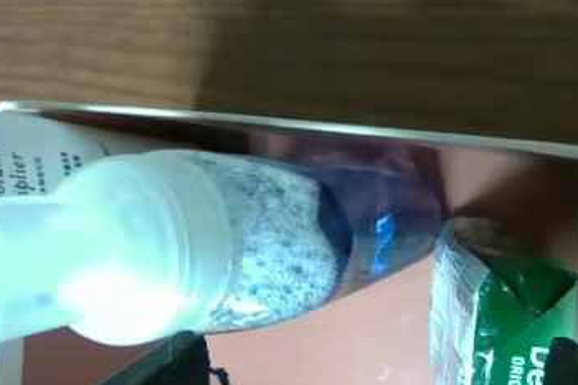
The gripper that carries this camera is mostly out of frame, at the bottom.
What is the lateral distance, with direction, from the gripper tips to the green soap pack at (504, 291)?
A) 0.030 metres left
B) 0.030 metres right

B

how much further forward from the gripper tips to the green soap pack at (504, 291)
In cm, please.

2.6 centimetres.

